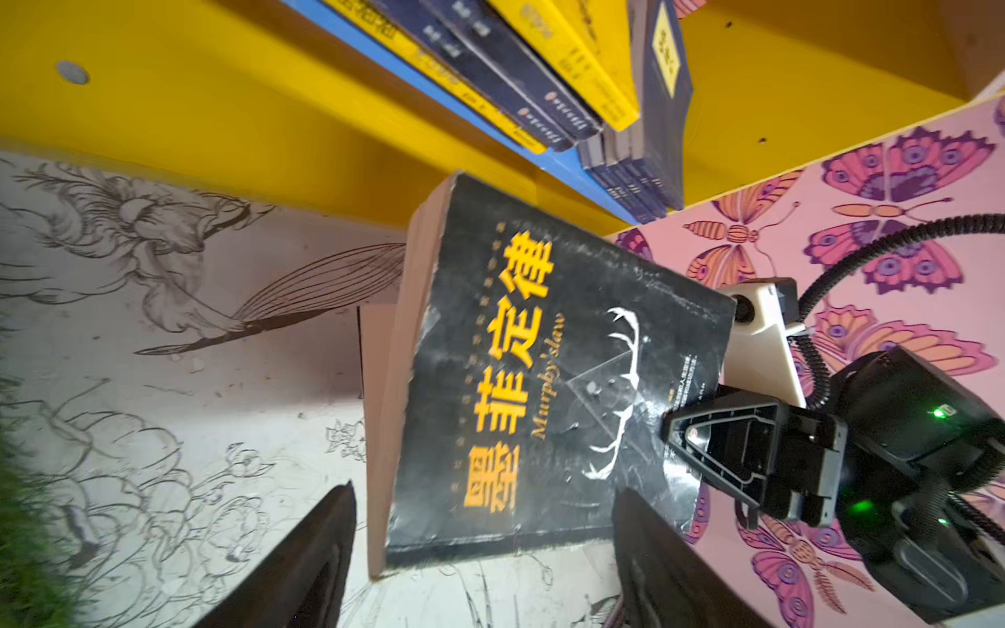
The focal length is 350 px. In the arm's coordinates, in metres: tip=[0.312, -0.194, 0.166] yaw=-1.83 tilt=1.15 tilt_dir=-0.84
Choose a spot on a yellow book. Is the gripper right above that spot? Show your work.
Yellow book: pixel (395, 42)
Where the gripper would land: (247, 491)
Gap right in the image ≈ -0.038 m (measured parallel to the ground, though from here the point appears right of the landing spot)
Gap up in the image ≈ 0.140 m
Image right, in the arm's axes = (cos(yaw), sin(yaw)) = (cos(-1.83), sin(-1.83)) = (-0.256, -0.967)
Image up, in the arm's axes = (-sin(yaw), cos(yaw)) = (0.967, -0.256)
Move = gap right × image right + gap up × image up = -0.038 × (-0.256, -0.967) + 0.140 × (0.967, -0.256) = (0.145, 0.001) m
New position = tip + move = (0.312, -0.194) + (0.145, 0.001) = (0.457, -0.193) m
Distance to move = √(0.145² + 0.001²) = 0.145 m
Lined up (within 0.02 m)? 0.145 ≥ 0.02, so no
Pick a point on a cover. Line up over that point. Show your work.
Cover: pixel (570, 338)
Where the gripper would land: (247, 491)
Gap right in the image ≈ 0.070 m
Gap up in the image ≈ 0.063 m
Image right, in the arm's axes = (cos(yaw), sin(yaw)) = (cos(-1.83), sin(-1.83)) = (-0.256, -0.967)
Image up, in the arm's axes = (-sin(yaw), cos(yaw)) = (0.967, -0.256)
Move = gap right × image right + gap up × image up = 0.070 × (-0.256, -0.967) + 0.063 × (0.967, -0.256) = (0.043, -0.084) m
New position = tip + move = (0.312, -0.194) + (0.043, -0.084) = (0.355, -0.278) m
Distance to move = √(0.043² + (-0.084)²) = 0.094 m
Lined up before the move (within 0.02 m)? 0.094 ≥ 0.02, so no
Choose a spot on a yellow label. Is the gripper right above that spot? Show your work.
Yellow label: pixel (665, 46)
Where the gripper would land: (247, 491)
Gap right in the image ≈ 0.165 m
Gap up in the image ≈ 0.314 m
Image right, in the arm's axes = (cos(yaw), sin(yaw)) = (cos(-1.83), sin(-1.83)) = (-0.256, -0.967)
Image up, in the arm's axes = (-sin(yaw), cos(yaw)) = (0.967, -0.256)
Move = gap right × image right + gap up × image up = 0.165 × (-0.256, -0.967) + 0.314 × (0.967, -0.256) = (0.261, -0.240) m
New position = tip + move = (0.312, -0.194) + (0.261, -0.240) = (0.573, -0.434) m
Distance to move = √(0.261² + (-0.240)²) = 0.355 m
Lined up (within 0.02 m)? 0.355 ≥ 0.02, so no
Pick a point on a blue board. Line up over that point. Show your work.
Blue board: pixel (560, 164)
Where the gripper would land: (247, 491)
Gap right in the image ≈ 0.102 m
Gap up in the image ≈ 0.194 m
Image right, in the arm's axes = (cos(yaw), sin(yaw)) = (cos(-1.83), sin(-1.83)) = (-0.256, -0.967)
Image up, in the arm's axes = (-sin(yaw), cos(yaw)) = (0.967, -0.256)
Move = gap right × image right + gap up × image up = 0.102 × (-0.256, -0.967) + 0.194 × (0.967, -0.256) = (0.161, -0.148) m
New position = tip + move = (0.312, -0.194) + (0.161, -0.148) = (0.473, -0.342) m
Distance to move = √(0.161² + (-0.148)²) = 0.219 m
Lined up before the move (within 0.02 m)? 0.219 ≥ 0.02, so no
